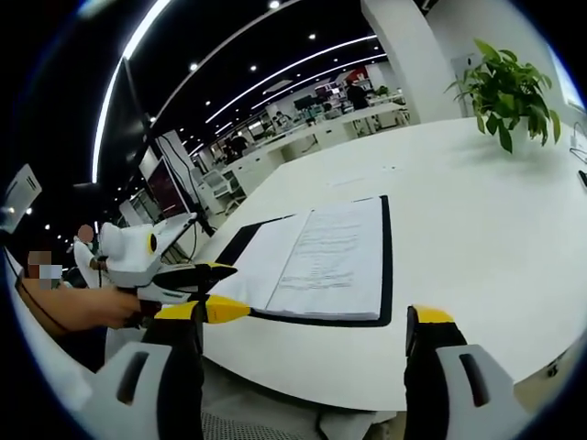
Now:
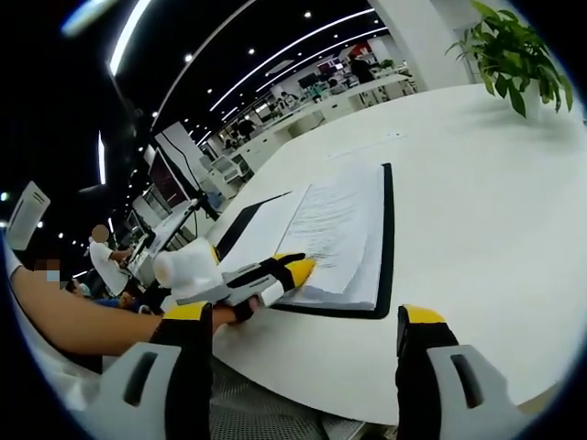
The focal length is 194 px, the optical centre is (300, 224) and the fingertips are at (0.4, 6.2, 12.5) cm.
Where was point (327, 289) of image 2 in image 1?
[332, 303]
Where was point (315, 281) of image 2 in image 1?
[321, 297]
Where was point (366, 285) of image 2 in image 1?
[369, 299]
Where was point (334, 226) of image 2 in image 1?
[337, 249]
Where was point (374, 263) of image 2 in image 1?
[376, 281]
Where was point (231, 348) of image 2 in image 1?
[235, 356]
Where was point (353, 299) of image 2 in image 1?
[358, 310]
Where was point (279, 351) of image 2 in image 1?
[286, 357]
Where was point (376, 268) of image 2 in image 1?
[378, 284]
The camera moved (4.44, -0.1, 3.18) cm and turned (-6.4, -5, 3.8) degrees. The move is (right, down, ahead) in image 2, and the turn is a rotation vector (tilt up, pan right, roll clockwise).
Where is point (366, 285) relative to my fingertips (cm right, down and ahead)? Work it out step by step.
In image 1: (369, 299)
Lens distortion: too large to triangulate
Depth by eye ≈ 19.9 cm
Right of the camera ≈ 7.2 cm
Down from the camera ≈ 6.8 cm
From the fingertips = (right, down, depth) − fingertips = (7.2, 6.8, 19.9) − (0.4, 6.2, 12.5) = (6.8, 0.6, 7.4) cm
Would the fingertips close on that exact spot? no
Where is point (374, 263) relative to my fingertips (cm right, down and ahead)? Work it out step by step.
In image 1: (376, 281)
Lens distortion: too large to triangulate
Depth by eye ≈ 21.5 cm
Right of the camera ≈ 8.7 cm
Down from the camera ≈ 4.6 cm
From the fingertips = (right, down, depth) − fingertips = (8.7, 4.6, 21.5) − (0.4, 6.2, 12.5) = (8.3, -1.6, 9.0) cm
Would the fingertips close on that exact spot? no
